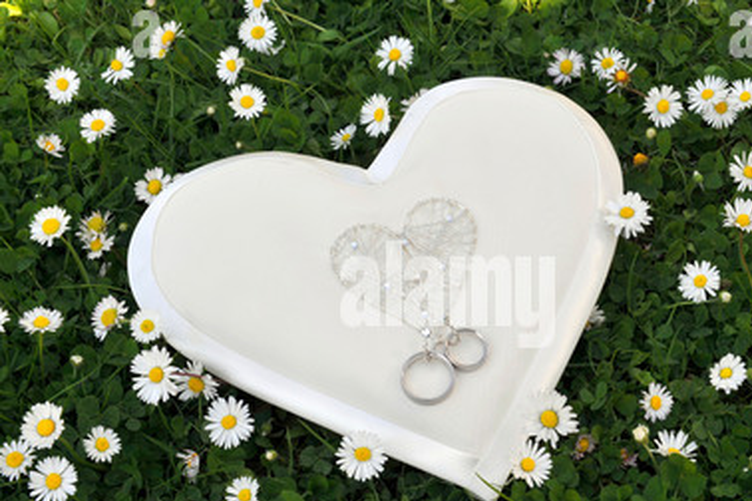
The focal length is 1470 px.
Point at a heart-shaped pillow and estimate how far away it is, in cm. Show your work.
Position in the image: (299, 305)
Opposite edges: (140, 305), (613, 233)
Size in pixels = √((613 − 140)² + (305 − 233)²) = 478 px
Physical size ≈ 18.6 cm
Distance = focal length × physical size / size in pixels = 1470 × 18.6 / 478 = 57.2 cm
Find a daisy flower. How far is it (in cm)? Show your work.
Position in the image: (154, 374)
Opposite edges: (154, 344), (156, 402)
Size in pixels = √((156 − 154)² + (402 − 344)²) = 58 px
Physical size ≈ 2.3 cm
Distance = focal length × physical size / size in pixels = 1470 × 2.3 / 58 = 58.3 cm
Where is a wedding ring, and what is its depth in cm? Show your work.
Position in the image: (428, 360)
Opposite edges: (422, 404), (430, 350)
Size in pixels = √((430 − 422)² + (404 − 350)²) = 55 px
Physical size ≈ 2.1 cm
Distance = focal length × physical size / size in pixels = 1470 × 2.1 / 55 = 56.1 cm
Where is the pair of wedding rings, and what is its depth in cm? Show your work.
Position in the image: (444, 360)
Opposite edges: (404, 394), (480, 334)
Size in pixels = √((480 − 404)² + (394 − 334)²) = 97 px
Physical size ≈ 3.7 cm
Distance = focal length × physical size / size in pixels = 1470 × 3.7 / 97 = 56.1 cm
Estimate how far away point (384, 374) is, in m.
0.561
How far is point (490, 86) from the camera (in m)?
0.595
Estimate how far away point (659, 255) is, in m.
0.618
